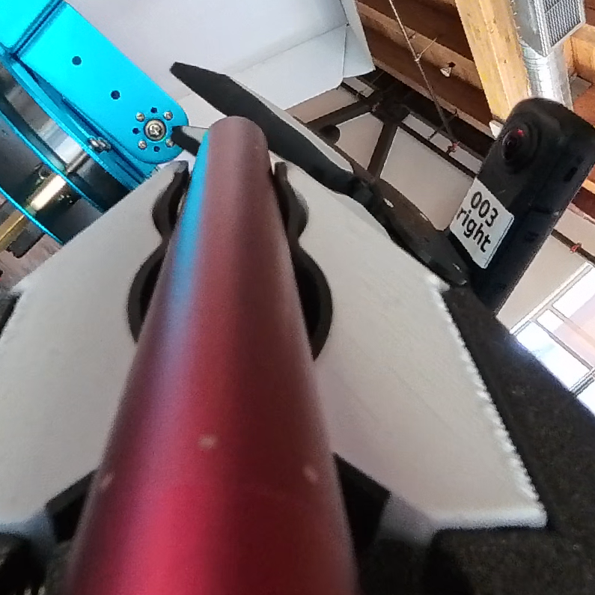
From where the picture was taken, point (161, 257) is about 0.099m away.
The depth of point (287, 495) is 0.056m.
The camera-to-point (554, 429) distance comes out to 0.078m.
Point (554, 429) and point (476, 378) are 0.010m apart.
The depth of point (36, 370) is 0.078m.
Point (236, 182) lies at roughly 0.115m from the camera.
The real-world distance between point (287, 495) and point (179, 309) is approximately 0.031m.
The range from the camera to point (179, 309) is 0.078m.
